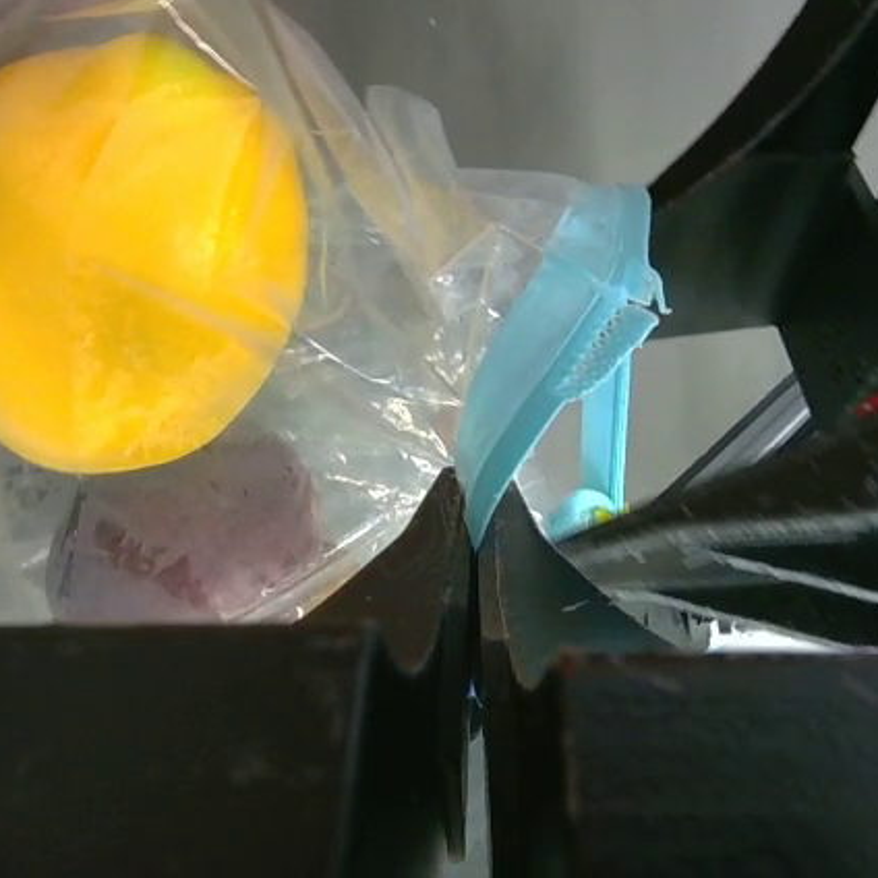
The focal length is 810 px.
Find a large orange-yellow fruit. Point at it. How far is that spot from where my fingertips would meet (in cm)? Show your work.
Where the fingertips would meet: at (475, 486), depth: about 14.9 cm
Large orange-yellow fruit: at (112, 214), depth: about 14.6 cm
Ahead = object depth - fingertip depth = 14.6 - 14.9 = -0.3 cm
Right of the fingertips: about -6.6 cm
Down from the fingertips: about -5.0 cm
Total distance = sqrt(ahead^2 + right^2 + down^2) = sqrt((-0.3)^2 + (-6.6)^2 + (-5.0)^2) = 8.3 cm
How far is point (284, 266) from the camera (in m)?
0.168
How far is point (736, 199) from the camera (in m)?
0.177
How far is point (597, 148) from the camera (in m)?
0.298
